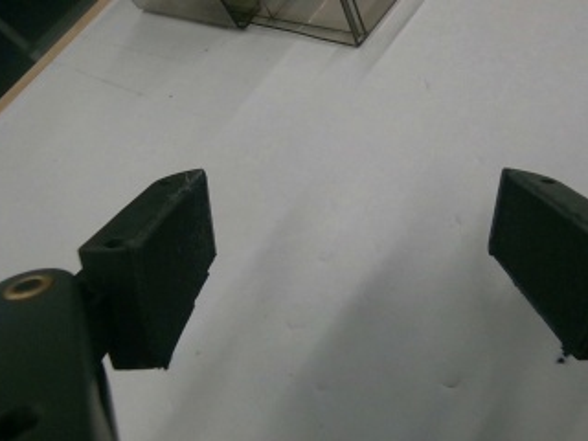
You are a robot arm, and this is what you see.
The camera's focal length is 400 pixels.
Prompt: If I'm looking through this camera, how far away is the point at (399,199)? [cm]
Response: approximately 13.4 centimeters

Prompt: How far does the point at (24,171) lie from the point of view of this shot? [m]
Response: approximately 0.266 meters

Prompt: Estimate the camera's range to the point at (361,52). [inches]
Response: approximately 7.1 inches

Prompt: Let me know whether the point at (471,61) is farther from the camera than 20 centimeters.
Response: no

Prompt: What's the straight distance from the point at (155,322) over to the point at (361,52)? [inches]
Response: approximately 5.9 inches

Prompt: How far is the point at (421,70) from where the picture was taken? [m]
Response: approximately 0.158 meters

